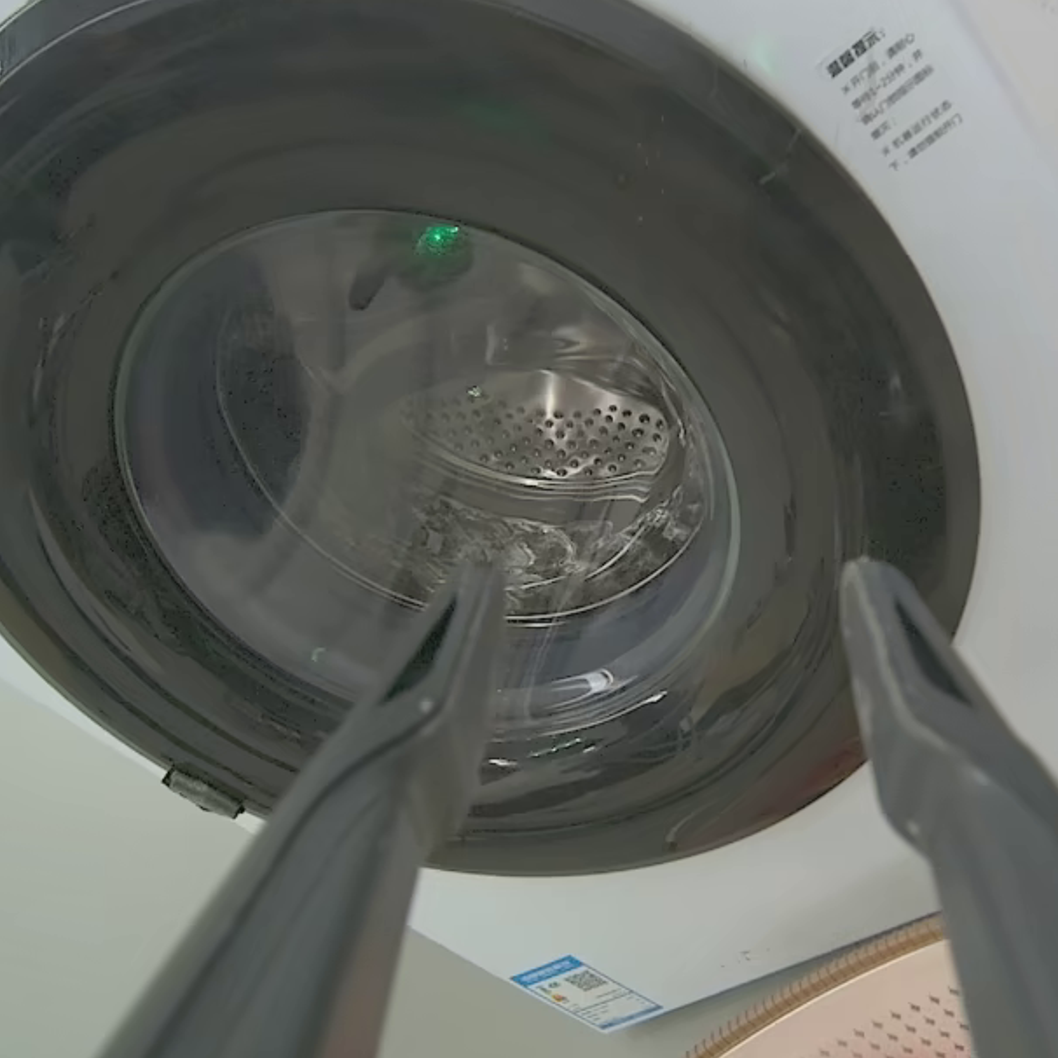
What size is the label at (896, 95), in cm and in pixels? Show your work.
True span ≈ 4.6 cm
Endpoints: (860, 37), (930, 149)
Span in the image = sqrt((930 - 860)^2 + (149 - 37)^2) = 132 px
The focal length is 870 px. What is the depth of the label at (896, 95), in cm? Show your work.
Distance from the camera = focal length * true span / span in the image = 870 * 4.6 / 132 = 30.3 cm
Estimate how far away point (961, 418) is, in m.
0.327
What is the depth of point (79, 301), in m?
0.356
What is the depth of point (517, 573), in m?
0.517
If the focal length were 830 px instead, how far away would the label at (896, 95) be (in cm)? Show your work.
Distance from the camera = focal length * true span / span in the image = 830 * 4.6 / 132 = 28.9 cm
